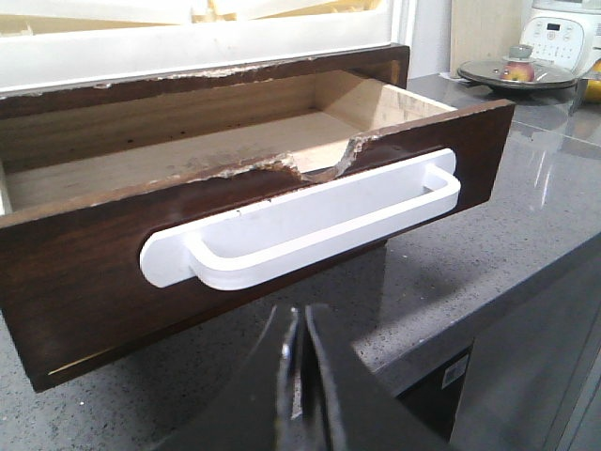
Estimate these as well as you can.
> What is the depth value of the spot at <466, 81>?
1.19 m
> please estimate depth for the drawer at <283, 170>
0.23 m
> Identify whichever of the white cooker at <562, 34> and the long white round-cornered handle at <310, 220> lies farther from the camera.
the white cooker
